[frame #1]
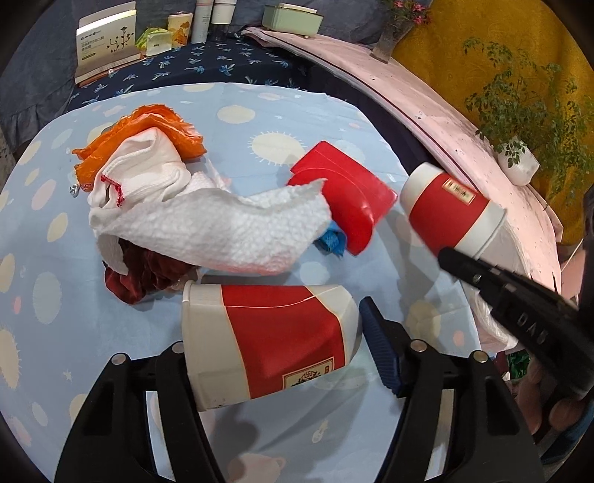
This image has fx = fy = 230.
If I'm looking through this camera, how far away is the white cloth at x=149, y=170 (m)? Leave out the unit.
0.149
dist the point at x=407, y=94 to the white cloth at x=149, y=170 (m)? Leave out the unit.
0.658
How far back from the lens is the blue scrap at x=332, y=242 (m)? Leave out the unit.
0.184
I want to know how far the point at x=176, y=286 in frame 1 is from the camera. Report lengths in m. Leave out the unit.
0.137
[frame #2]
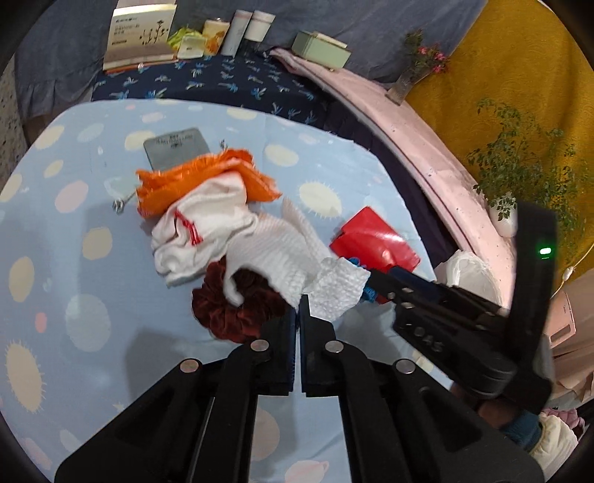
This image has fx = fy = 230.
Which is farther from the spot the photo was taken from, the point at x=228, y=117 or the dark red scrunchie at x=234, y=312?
point at x=228, y=117
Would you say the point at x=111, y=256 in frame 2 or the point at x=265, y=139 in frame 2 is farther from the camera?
point at x=265, y=139 in frame 2
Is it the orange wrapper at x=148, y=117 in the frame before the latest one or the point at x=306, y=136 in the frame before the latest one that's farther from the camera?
point at x=306, y=136 in the frame before the latest one
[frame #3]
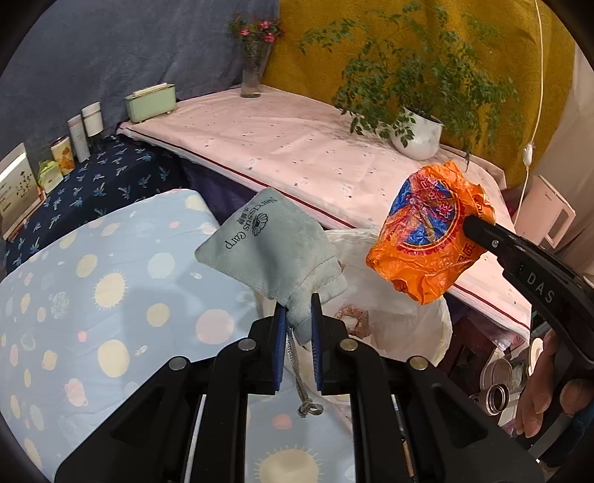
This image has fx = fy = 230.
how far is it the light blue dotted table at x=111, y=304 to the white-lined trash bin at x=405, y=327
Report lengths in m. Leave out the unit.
0.467
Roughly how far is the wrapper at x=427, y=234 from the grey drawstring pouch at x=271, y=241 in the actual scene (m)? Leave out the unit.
0.124
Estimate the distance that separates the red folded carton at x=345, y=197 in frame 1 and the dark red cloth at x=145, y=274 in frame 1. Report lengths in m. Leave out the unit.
0.159
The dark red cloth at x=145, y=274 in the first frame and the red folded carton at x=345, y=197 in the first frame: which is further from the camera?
red folded carton
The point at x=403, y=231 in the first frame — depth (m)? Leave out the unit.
0.236
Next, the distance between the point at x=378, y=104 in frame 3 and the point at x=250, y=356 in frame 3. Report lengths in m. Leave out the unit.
0.636
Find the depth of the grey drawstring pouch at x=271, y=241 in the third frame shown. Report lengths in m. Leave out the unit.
0.128
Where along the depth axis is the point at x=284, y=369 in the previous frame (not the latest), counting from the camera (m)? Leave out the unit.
0.071
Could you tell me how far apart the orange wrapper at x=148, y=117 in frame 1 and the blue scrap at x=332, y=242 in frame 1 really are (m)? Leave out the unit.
0.175
